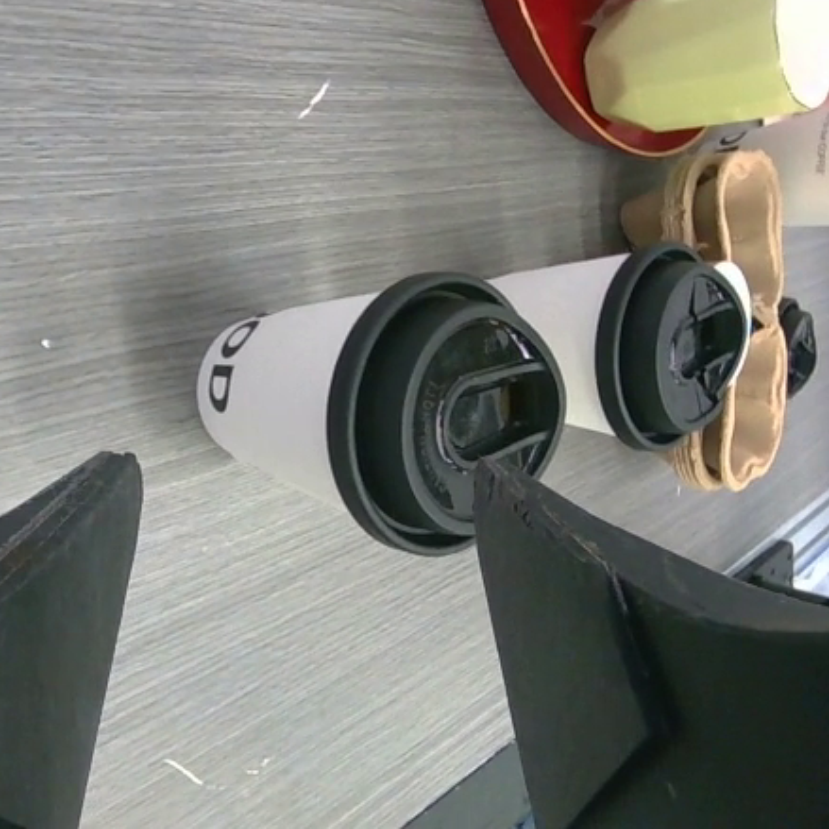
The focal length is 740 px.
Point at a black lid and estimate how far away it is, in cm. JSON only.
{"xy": [673, 329], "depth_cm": 29.3}
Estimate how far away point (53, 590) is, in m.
0.100
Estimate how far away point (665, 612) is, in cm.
7.0
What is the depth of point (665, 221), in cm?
43.8
